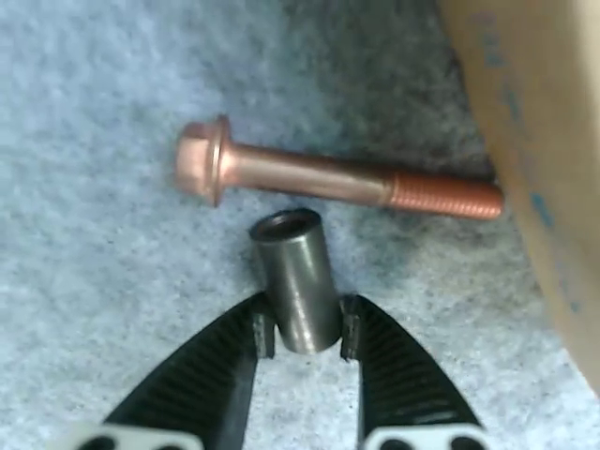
width (the dark metal sleeve at (297, 277))	17 mm.
max dimension of the dark metal sleeve at (297, 277)	38 mm.
line length the dark metal sleeve at (297, 277) to the copper bolt at (328, 179)	24 mm.
the dark metal sleeve at (297, 277) depth value	99 mm.
